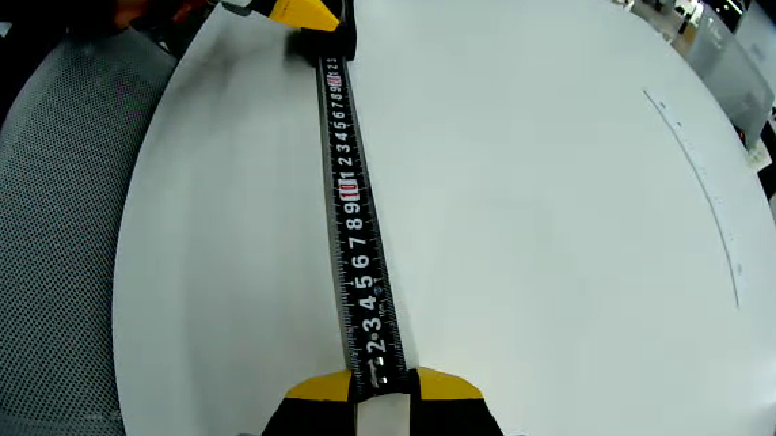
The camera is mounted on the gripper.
### I'd like to know the width of the tape measure.
To grasp the tape measure, the gripper must open about 2.2 cm.

